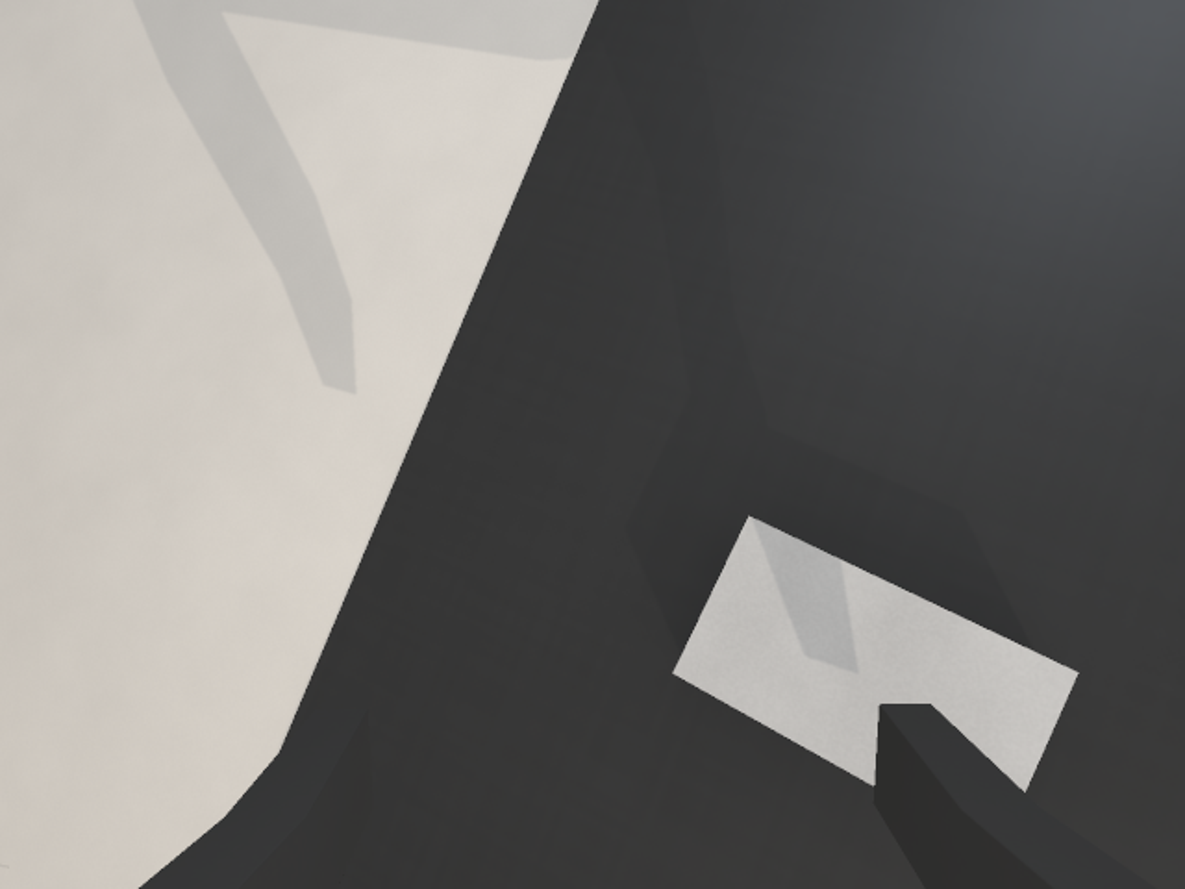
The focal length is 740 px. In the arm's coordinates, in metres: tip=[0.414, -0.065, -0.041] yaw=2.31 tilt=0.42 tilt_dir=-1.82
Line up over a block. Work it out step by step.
Block: pixel (858, 654)
Going straight down, the gripper lands at: (665, 711)
Offset right in the picture ≈ 0.043 m
Offset up in the picture ≈ 0.016 m
Picture right, in the arm's axes = (cos(yaw), sin(yaw)) = (cos(2.31), sin(2.31)) = (-0.674, 0.739)
Picture up, in the arm's axes = (-sin(yaw), cos(yaw)) = (-0.739, -0.674)
Move = offset right × picture right + offset up × picture up = 0.043 × (-0.674, 0.739) + 0.016 × (-0.739, -0.674) = (-0.041, 0.021) m
Target = tip + move = (0.414, -0.065) + (-0.041, 0.021) = (0.373, -0.044) m
Length of the move = √((-0.041)² + 0.021²) = 0.046 m
Already lined up (within 0.02 m)? 0.046 ≥ 0.02, so no
